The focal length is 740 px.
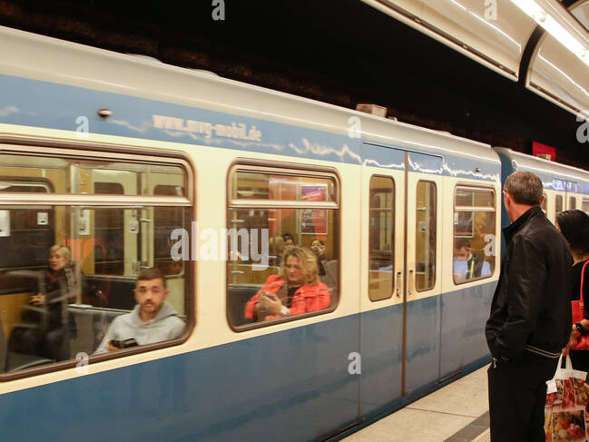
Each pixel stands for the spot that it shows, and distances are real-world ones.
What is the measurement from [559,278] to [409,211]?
298 cm

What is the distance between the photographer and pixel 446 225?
7.23 metres

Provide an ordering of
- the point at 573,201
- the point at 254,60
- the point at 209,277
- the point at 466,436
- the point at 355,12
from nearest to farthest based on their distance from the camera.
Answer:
the point at 209,277 → the point at 466,436 → the point at 355,12 → the point at 254,60 → the point at 573,201

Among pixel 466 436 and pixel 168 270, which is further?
pixel 466 436

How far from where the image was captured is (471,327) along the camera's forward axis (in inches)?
319

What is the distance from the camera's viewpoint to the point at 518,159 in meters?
9.25

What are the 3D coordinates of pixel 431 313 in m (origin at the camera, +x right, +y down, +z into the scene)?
(1.26, 0.87, 7.01)

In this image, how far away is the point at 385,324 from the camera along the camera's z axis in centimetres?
609

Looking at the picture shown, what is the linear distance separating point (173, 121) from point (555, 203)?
762 centimetres

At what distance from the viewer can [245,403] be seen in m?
4.29

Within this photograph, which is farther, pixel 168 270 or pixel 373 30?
pixel 373 30

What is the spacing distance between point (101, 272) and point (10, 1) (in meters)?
3.30

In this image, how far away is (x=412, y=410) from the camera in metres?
6.42

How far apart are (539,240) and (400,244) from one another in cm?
285

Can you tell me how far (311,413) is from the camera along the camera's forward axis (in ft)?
16.5

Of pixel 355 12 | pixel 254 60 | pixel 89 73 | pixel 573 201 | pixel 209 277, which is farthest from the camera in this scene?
pixel 573 201

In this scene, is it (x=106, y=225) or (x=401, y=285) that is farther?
(x=401, y=285)

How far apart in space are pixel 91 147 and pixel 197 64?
4.50 meters

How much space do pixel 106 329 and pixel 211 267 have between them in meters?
0.79

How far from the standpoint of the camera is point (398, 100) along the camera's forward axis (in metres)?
11.9

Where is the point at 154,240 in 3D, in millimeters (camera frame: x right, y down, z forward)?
(-699, 96, 3664)

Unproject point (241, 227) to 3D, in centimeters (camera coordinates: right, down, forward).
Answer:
(-31, 4, 429)

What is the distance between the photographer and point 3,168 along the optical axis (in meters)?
2.89
